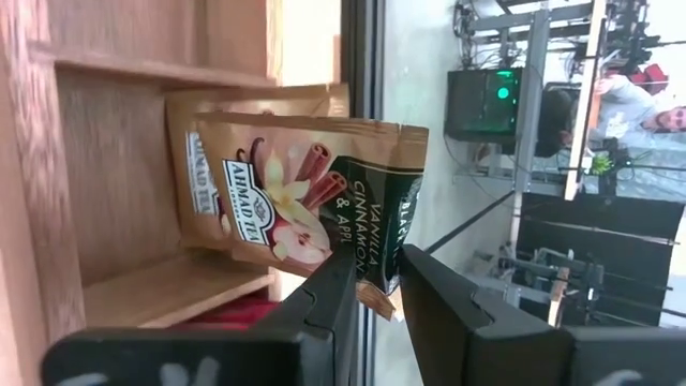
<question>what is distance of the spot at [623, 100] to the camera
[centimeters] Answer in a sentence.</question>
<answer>The camera is 247cm from the spot at [623, 100].</answer>
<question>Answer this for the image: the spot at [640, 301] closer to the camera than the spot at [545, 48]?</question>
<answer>no</answer>
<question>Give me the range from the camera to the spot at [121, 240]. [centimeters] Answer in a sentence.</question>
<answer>Its depth is about 13cm.</answer>
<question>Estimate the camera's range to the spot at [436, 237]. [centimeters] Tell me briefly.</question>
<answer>Close to 263cm.</answer>
